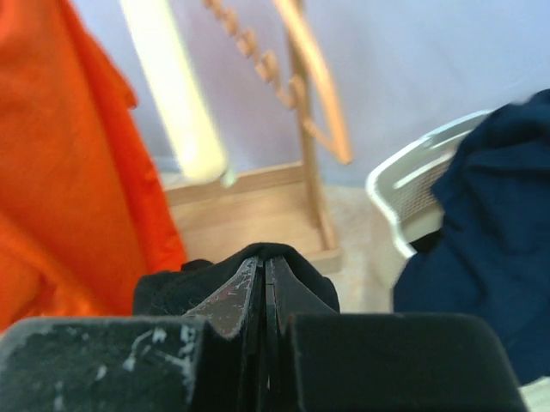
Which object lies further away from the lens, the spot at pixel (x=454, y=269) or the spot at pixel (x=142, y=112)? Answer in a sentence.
The spot at pixel (x=142, y=112) is further away.
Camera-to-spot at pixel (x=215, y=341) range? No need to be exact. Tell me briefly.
About 4 centimeters.
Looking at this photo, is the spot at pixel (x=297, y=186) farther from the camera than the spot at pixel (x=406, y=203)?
Yep.
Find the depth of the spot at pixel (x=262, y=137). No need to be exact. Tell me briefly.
70 centimeters.
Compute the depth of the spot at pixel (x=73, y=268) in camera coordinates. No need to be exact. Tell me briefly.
Estimated at 38 centimeters.
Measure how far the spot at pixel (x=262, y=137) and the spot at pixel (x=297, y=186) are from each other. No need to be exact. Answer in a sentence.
It's about 13 centimeters.
